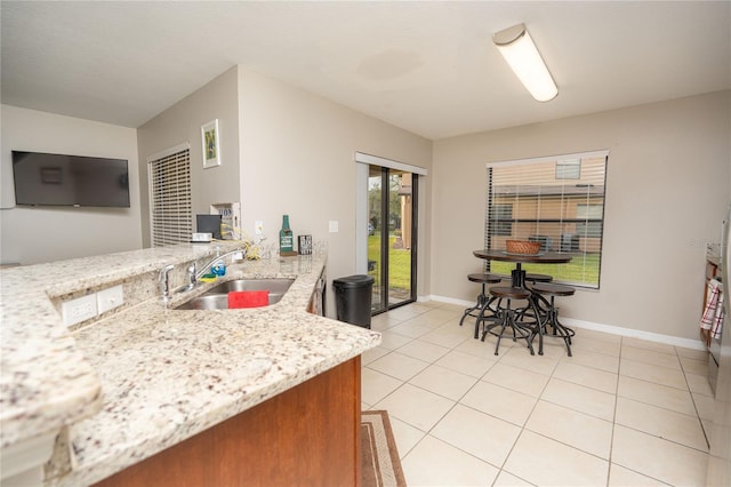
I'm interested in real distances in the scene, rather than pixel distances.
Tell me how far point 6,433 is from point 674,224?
4633 mm

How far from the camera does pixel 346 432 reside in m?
0.97

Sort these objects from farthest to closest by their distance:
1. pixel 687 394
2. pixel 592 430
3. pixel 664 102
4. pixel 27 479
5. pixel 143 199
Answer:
1. pixel 143 199
2. pixel 664 102
3. pixel 687 394
4. pixel 592 430
5. pixel 27 479

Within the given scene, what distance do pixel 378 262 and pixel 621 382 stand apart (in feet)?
9.01

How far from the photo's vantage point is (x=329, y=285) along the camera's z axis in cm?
347

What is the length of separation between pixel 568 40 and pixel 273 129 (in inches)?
91.9

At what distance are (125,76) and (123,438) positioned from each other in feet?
11.1

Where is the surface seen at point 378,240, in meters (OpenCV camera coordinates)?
(0.18, -0.04, 4.31)

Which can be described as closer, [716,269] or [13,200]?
[716,269]

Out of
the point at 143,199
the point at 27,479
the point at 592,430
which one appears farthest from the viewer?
the point at 143,199

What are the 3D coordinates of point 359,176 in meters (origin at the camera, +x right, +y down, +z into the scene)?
(-0.07, -0.79, 3.75)

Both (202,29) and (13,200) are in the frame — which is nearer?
(202,29)

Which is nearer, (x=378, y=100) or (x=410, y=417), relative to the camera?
(x=410, y=417)

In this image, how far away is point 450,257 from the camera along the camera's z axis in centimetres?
484

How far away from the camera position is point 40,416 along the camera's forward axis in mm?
334

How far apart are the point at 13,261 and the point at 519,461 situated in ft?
17.1

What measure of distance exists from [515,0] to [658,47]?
134 centimetres

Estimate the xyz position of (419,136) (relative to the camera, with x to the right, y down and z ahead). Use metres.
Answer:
(0.79, -1.56, 4.64)

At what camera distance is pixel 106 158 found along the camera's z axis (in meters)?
4.11

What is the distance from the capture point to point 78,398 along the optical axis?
0.36m

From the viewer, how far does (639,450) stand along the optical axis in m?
1.80

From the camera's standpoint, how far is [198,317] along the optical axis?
1.12 metres

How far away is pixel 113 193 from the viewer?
13.4 feet
